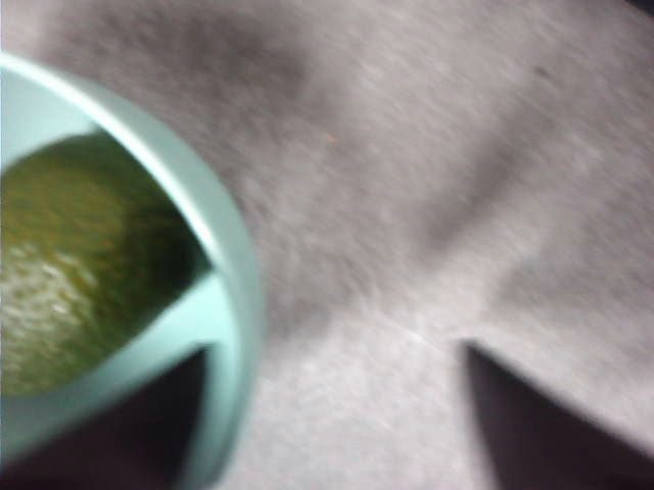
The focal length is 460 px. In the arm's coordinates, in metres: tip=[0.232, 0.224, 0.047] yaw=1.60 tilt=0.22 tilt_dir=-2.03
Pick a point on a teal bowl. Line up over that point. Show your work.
Teal bowl: at (51, 104)
Spot straight below the gripper: (352, 319)
Gap right in the picture ≈ -0.073 m
Gap up in the picture ≈ 0.063 m
Picture right, in the arm's axes = (cos(yaw), sin(yaw)) = (cos(1.60), sin(1.60)) = (-0.029, 1.000)
Picture up, in the arm's axes = (-sin(yaw), cos(yaw)) = (-1.000, -0.029)
Move = gap right × picture right + gap up × picture up = -0.073 × (-0.029, 1.000) + 0.063 × (-1.000, -0.029) = (-0.061, -0.075) m
New position = tip + move = (0.232, 0.224) + (-0.061, -0.075) = (0.171, 0.149) m
Distance to move = √((-0.061)² + (-0.075)²) = 0.097 m
Lined up before the move (within 0.02 m)? 0.097 ≥ 0.02, so no
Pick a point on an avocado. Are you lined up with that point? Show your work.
Avocado: at (100, 252)
Spot straight below the gripper: (352, 319)
Gap right in the picture ≈ -0.045 m
Gap up in the picture ≈ 0.033 m
Picture right, in the arm's axes = (cos(yaw), sin(yaw)) = (cos(1.60), sin(1.60)) = (-0.029, 1.000)
Picture up, in the arm's axes = (-sin(yaw), cos(yaw)) = (-1.000, -0.029)
Move = gap right × picture right + gap up × picture up = -0.045 × (-0.029, 1.000) + 0.033 × (-1.000, -0.029) = (-0.032, -0.046) m
New position = tip + move = (0.232, 0.224) + (-0.032, -0.046) = (0.200, 0.178) m
Distance to move = √((-0.032)² + (-0.046)²) = 0.056 m
Lined up (within 0.02 m)? 0.056 ≥ 0.02, so no
